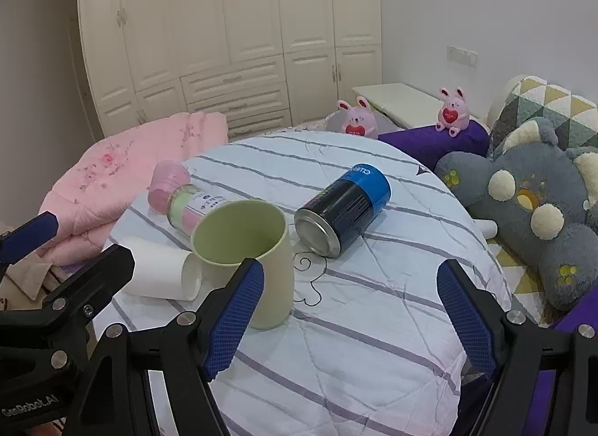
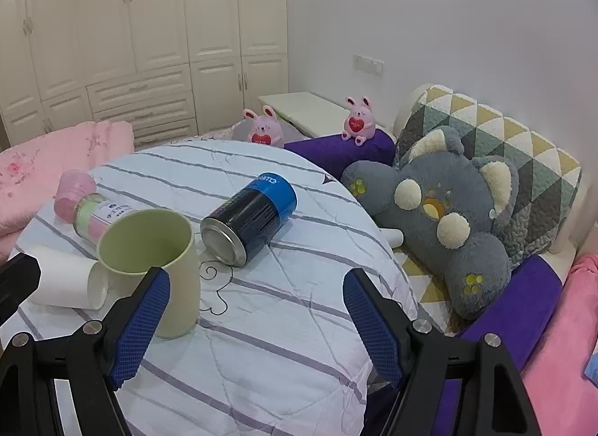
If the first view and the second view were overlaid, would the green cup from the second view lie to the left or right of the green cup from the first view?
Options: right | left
left
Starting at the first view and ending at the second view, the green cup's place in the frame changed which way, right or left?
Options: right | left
left
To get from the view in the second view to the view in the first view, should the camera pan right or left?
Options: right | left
left
